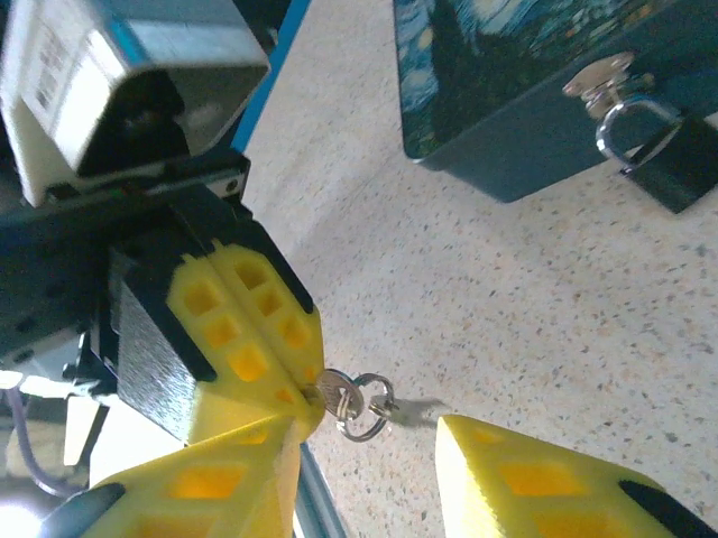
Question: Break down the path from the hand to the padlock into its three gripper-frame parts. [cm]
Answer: Right: 12.0cm, up: 3.5cm and forward: 10.2cm

